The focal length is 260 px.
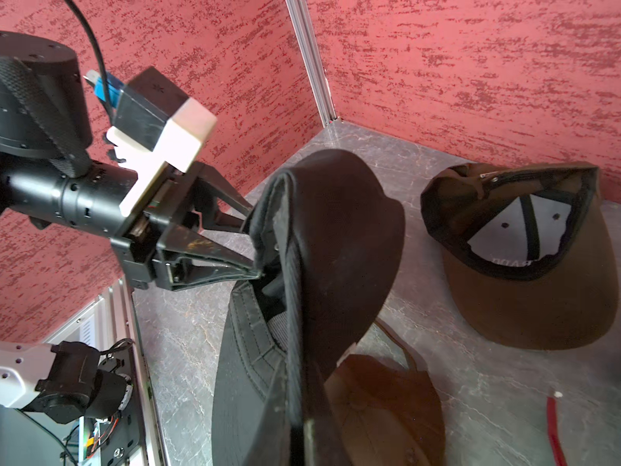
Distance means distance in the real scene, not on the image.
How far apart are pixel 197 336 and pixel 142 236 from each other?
1.222ft

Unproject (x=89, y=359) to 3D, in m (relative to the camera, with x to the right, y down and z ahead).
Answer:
(-0.357, 0.190, 0.408)

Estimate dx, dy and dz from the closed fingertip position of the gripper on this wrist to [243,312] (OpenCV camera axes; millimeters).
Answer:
(-50, 11, 113)

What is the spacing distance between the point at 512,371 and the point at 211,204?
389 millimetres

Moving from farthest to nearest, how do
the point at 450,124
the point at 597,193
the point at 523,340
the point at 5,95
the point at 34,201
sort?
1. the point at 450,124
2. the point at 523,340
3. the point at 597,193
4. the point at 34,201
5. the point at 5,95

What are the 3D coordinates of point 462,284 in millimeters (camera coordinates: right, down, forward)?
(212, 67, 378)

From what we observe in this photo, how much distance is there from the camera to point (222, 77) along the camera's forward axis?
0.609m

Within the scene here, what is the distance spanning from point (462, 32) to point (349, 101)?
0.349 meters

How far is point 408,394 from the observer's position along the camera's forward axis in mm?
293

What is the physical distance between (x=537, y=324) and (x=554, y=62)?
0.314m

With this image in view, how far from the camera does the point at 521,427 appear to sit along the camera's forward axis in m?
0.297

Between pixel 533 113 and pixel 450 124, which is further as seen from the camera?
pixel 450 124

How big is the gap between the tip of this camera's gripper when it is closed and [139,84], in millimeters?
157

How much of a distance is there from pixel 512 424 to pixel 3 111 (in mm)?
516

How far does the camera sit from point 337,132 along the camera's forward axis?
29.58 inches

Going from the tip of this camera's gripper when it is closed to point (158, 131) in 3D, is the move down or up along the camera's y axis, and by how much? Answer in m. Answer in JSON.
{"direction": "up", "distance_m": 0.102}

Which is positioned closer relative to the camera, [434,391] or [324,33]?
[434,391]

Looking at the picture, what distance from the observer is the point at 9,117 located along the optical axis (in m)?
0.159

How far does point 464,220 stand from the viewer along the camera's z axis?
43.1 cm

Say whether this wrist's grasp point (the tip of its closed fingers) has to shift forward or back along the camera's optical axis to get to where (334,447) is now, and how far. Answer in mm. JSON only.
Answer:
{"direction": "back", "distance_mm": 33}

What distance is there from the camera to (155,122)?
13.9 centimetres

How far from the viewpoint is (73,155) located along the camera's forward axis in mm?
183

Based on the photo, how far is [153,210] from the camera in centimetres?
19.1

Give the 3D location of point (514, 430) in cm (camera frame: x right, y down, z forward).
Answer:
(21.9, 19.9, 29.7)

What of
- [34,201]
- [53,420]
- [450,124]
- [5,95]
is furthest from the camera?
[450,124]

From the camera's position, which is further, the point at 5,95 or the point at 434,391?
the point at 434,391

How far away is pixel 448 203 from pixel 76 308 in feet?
2.943
